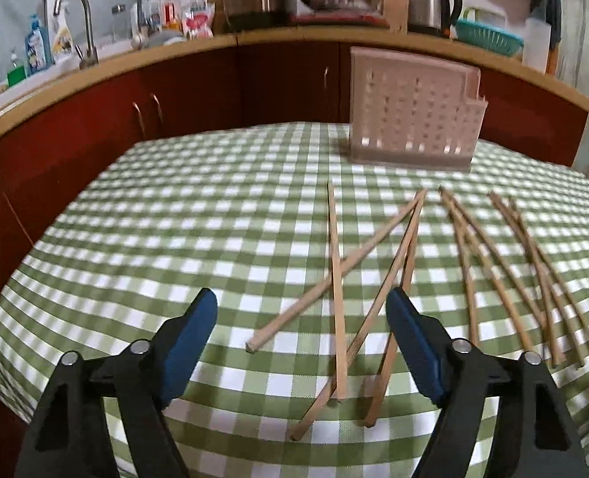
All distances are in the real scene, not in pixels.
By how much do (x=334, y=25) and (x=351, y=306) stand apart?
2.771 ft

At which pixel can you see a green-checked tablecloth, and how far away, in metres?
(171, 221), 0.264 metres

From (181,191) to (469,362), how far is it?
32.2cm

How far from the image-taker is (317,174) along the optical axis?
1.054ft

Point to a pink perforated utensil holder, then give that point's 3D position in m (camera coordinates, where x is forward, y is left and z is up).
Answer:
(414, 114), at (0.277, -0.145, 0.149)

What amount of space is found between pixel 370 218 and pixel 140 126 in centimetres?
59.0

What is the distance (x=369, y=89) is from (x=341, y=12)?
665 mm

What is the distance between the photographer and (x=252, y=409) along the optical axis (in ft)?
0.437

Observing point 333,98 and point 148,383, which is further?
point 333,98

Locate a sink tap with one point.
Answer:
[89,27]

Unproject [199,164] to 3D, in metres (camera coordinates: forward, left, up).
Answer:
(0.359, 0.137, 0.105)

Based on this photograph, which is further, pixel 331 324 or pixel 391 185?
pixel 391 185

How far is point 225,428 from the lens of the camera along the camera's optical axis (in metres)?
0.123

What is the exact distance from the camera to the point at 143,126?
1.765 ft

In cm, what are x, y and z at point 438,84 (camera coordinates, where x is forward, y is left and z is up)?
(24.2, -16.6, 17.7)

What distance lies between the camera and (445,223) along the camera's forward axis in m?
0.244

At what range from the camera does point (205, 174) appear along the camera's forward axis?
0.331 meters

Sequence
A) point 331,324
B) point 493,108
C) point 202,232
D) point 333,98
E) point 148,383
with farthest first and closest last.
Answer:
point 333,98, point 493,108, point 202,232, point 331,324, point 148,383

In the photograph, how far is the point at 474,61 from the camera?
0.432 m

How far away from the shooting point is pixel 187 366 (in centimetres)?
7.9
